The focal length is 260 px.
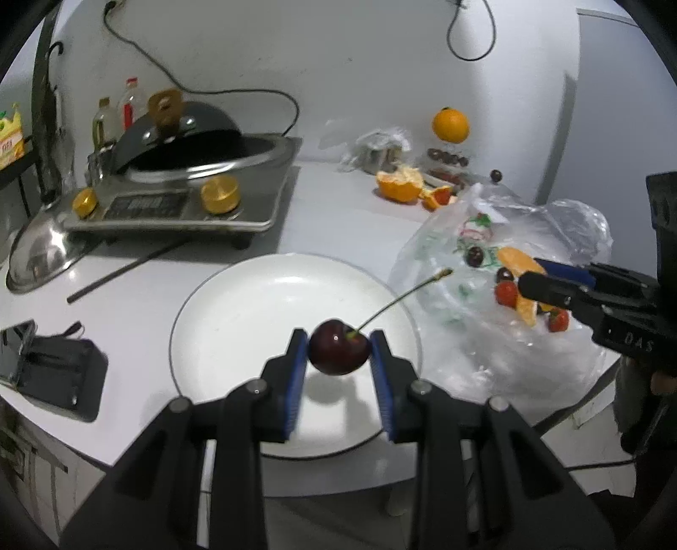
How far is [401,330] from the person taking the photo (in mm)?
200

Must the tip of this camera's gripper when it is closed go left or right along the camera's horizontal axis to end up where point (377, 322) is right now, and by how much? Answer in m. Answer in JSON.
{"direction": "right", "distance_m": 0.035}

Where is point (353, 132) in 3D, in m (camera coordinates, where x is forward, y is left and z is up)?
(0.629, -0.046, 0.381)

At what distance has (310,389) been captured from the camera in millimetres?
173

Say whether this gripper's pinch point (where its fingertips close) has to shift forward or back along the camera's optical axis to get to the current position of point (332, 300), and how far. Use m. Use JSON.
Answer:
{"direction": "forward", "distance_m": 0.111}

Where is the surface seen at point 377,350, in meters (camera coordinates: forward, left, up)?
(0.107, -0.017, -0.033)

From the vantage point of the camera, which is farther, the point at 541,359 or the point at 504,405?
the point at 541,359

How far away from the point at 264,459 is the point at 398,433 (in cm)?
11.7

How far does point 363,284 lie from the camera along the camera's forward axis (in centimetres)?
23.7

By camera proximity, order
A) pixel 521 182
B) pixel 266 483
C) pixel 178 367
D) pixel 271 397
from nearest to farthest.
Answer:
pixel 271 397 → pixel 266 483 → pixel 178 367 → pixel 521 182

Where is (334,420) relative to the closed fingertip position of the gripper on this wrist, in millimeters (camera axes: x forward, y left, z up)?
(23, 1, -63)

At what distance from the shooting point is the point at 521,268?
0.491 ft

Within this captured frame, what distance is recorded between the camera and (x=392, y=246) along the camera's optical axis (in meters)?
0.351

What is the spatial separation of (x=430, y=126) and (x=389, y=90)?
162 millimetres

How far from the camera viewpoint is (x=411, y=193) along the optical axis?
0.460 m

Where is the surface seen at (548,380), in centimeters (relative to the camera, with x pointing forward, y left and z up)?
(18.9, -22.5, -11.3)

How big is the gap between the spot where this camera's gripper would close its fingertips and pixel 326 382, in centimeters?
6.6

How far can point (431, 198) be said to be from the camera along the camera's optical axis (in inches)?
18.17

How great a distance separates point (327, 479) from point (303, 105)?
0.718m

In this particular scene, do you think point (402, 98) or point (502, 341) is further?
point (402, 98)

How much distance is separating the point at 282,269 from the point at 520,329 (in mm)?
280

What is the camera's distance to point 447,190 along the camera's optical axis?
1.528 ft

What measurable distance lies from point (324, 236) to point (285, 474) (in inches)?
11.30

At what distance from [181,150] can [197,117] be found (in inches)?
3.10

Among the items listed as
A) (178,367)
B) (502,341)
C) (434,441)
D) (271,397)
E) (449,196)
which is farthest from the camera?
(449,196)

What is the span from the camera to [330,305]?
0.238 metres

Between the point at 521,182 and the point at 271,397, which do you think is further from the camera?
the point at 521,182
